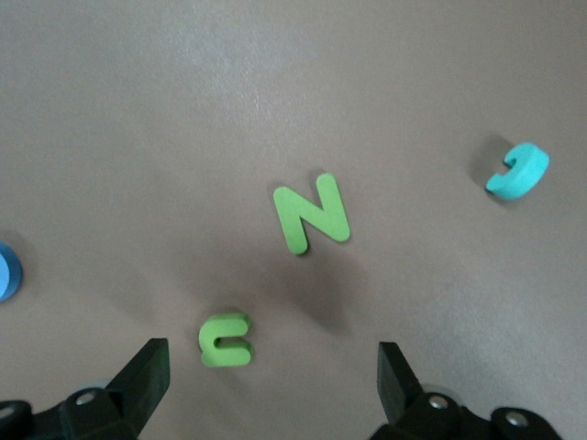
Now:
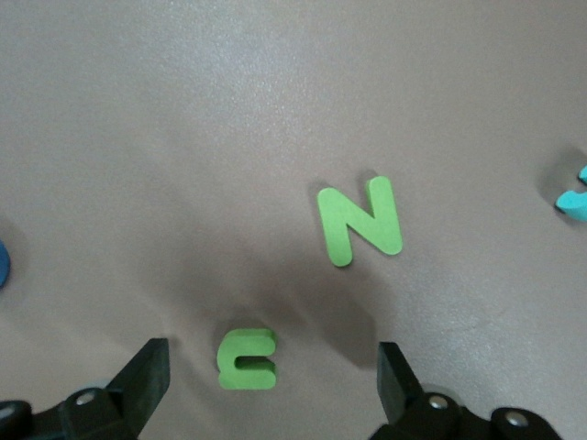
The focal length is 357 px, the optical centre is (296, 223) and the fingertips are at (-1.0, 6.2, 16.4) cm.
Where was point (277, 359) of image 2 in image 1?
[251, 338]
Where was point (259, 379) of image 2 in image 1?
[236, 357]
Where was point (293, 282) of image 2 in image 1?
[260, 270]
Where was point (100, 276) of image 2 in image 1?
[98, 276]
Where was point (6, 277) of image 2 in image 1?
[20, 282]
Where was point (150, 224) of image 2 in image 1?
[137, 228]
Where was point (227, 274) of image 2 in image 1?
[204, 267]
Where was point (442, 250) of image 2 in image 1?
[387, 234]
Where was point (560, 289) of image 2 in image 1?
[497, 262]
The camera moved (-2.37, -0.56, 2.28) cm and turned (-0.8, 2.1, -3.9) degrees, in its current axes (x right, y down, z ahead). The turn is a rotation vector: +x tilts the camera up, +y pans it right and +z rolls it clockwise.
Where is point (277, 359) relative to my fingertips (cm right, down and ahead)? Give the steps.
In image 1: (251, 338)
Lens distortion: small
Without the rotation = (251, 338) rotated by (0.8, -2.1, 3.9) degrees = (230, 329)
Parallax in x = 230 - 277 = -47 px
Pixels from centre = 230 - 296 = -66 px
Depth = (focal length * move right - pixels from centre * move ahead) / parallax = (357 * (-2.37) - (-66) * 2.28) / (-47) = (-846.09 - (-150.48)) / (-47) = -695.61 / (-47) = 14.8 cm
Right of the camera = (x - centre x) * depth / focal length = (277 - 296) * 14.8 / 357 = -0.8 cm
Down from the camera = (y - centre y) * depth / focal length = (359 - 223) * 14.8 / 357 = 5.6 cm
Offset = (right, down, depth) - fingertips = (-0.8, 5.6, 14.8) - (-1.0, 6.2, 16.4) = (0.2, -0.6, -1.6) cm
Would closing now pinch that exact spot? yes
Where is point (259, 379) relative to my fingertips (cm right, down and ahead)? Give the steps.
In image 1: (236, 357)
Lens distortion: small
Without the rotation = (236, 357) rotated by (0.8, -2.1, 3.9) degrees = (214, 347)
Parallax in x = 214 - 259 = -45 px
Pixels from centre = 214 - 296 = -82 px
Depth = (focal length * move right - pixels from centre * move ahead) / parallax = (357 * (-2.37) - (-82) * 2.28) / (-45) = (-846.09 - (-186.96)) / (-45) = -659.13 / (-45) = 14.6 cm
Right of the camera = (x - centre x) * depth / focal length = (259 - 296) * 14.6 / 357 = -1.5 cm
Down from the camera = (y - centre y) * depth / focal length = (379 - 223) * 14.6 / 357 = 6.4 cm
Offset = (right, down, depth) - fingertips = (-1.5, 6.4, 14.6) - (-1.0, 6.2, 16.4) = (-0.5, 0.2, -1.8) cm
Would closing now pinch that exact spot? yes
